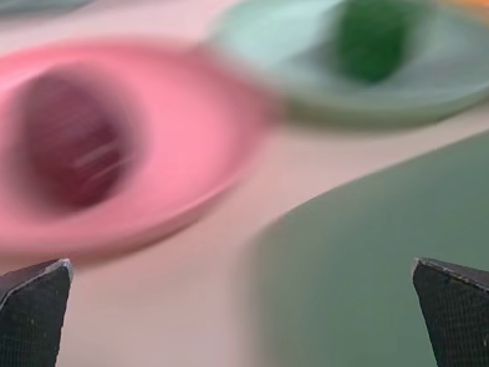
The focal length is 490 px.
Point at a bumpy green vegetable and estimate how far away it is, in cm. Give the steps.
Location: (378, 20)
Endpoints: (335, 28), (412, 44)
Size in the image = √((412 − 335)² + (44 − 28)²) = 79 px
Real size ≈ 4.8 cm
Depth = focal length × real size ÷ size in the image = 490 × 4.8 ÷ 79 = 29.8 cm
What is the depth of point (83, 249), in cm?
20.6
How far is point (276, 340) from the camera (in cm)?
17.2
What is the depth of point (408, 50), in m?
0.303
